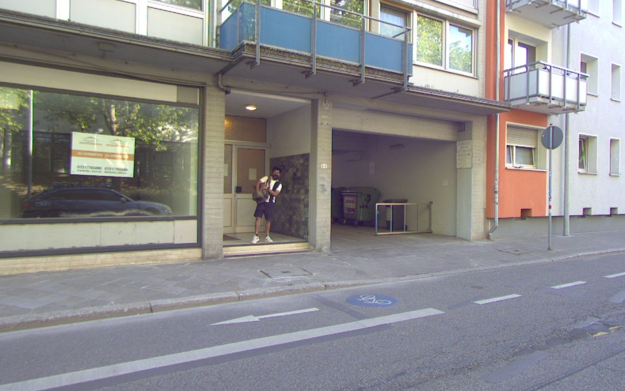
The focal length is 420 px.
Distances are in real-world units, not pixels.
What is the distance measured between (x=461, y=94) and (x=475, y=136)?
7.16 feet

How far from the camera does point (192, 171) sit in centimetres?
875

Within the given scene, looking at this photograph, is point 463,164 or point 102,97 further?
point 463,164

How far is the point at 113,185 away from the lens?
20.1 metres

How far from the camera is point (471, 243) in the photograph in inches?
442

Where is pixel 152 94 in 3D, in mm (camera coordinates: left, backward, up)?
(2998, -7766, 1825)

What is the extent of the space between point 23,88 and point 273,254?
5.26 meters

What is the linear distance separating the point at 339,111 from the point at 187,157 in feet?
12.9

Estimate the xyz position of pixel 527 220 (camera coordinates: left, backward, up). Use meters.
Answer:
(-7.00, -13.67, -0.80)

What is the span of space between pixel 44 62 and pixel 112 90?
1082 mm

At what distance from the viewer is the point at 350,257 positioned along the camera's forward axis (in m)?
8.98

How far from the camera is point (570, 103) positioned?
12.6 meters

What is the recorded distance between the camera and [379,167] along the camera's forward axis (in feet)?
52.2

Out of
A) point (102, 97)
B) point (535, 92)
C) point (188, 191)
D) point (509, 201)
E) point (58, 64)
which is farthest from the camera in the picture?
point (509, 201)

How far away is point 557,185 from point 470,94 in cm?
592

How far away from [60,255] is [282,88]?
5234 millimetres

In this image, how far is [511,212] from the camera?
42.7ft

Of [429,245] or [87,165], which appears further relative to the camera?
[429,245]

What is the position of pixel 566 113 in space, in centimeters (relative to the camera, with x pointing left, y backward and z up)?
(-872, -1433, 270)

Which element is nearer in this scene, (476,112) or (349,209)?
(476,112)

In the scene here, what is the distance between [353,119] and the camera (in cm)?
1068

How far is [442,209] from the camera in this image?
43.4ft

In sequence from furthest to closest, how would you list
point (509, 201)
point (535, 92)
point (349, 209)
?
point (349, 209)
point (509, 201)
point (535, 92)
